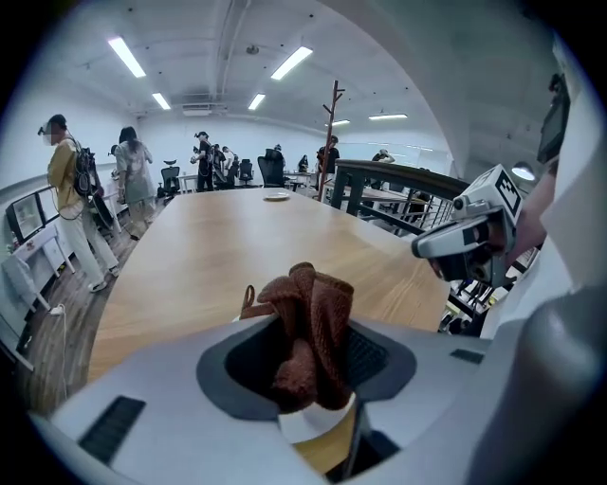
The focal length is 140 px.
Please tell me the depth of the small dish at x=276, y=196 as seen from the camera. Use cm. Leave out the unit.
77
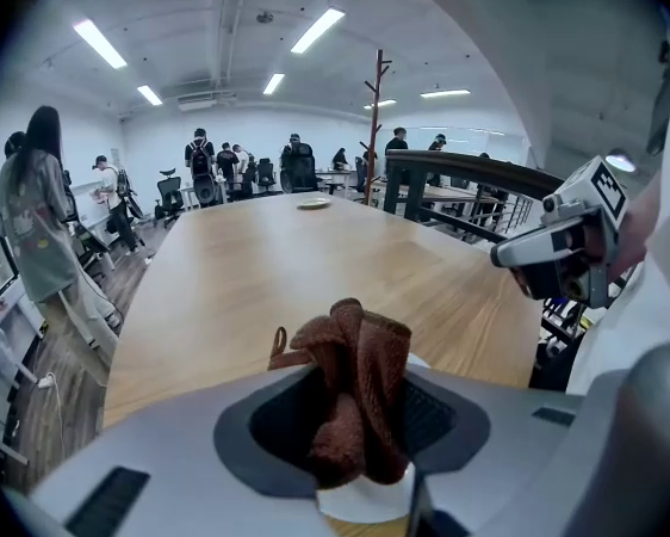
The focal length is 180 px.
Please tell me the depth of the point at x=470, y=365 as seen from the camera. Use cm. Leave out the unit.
14
